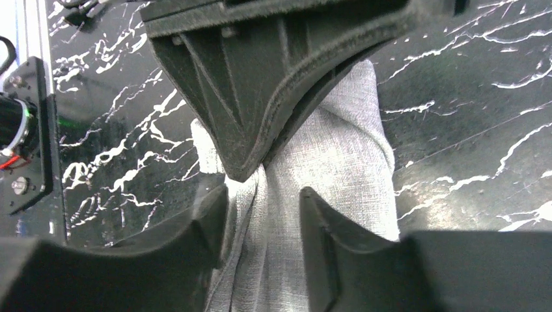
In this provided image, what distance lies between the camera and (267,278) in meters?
0.170

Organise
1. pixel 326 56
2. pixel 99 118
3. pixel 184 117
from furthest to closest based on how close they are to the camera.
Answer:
pixel 99 118, pixel 184 117, pixel 326 56

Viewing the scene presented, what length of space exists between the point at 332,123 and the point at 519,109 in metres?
0.099

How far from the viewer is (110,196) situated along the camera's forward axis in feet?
0.845

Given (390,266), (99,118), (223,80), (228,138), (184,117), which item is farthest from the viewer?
(99,118)

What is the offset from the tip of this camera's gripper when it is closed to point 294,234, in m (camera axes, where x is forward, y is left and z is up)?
(0.014, -0.018, -0.026)

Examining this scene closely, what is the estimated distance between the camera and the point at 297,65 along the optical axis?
7.6 cm

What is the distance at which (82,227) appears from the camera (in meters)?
0.264

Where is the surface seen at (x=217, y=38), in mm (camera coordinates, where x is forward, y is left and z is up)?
(94, 20, 40)

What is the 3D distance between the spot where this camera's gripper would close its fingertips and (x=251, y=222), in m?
0.033

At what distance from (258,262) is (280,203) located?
39 mm

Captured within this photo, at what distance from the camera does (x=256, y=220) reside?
0.172m

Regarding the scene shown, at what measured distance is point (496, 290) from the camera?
30mm

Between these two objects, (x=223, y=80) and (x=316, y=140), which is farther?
(x=316, y=140)

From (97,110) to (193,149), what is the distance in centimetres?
14.3

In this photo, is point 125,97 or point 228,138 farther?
point 125,97

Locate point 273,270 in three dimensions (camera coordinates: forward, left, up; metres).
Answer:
(0.168, 0.002, -0.067)

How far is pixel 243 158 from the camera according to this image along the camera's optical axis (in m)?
0.124

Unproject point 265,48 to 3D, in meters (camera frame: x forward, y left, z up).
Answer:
(0.082, 0.003, 0.032)

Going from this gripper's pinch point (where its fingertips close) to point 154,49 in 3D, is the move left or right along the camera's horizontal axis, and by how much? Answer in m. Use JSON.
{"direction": "left", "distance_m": 0.039}

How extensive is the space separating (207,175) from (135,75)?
0.144m

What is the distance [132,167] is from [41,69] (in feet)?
0.772

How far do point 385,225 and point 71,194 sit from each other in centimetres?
29.5

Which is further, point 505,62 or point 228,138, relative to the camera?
point 505,62

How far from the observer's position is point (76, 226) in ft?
0.879

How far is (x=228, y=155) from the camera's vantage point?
130 mm

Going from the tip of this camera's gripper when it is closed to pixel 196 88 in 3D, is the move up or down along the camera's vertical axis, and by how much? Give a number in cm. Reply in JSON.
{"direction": "up", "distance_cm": 4.6}
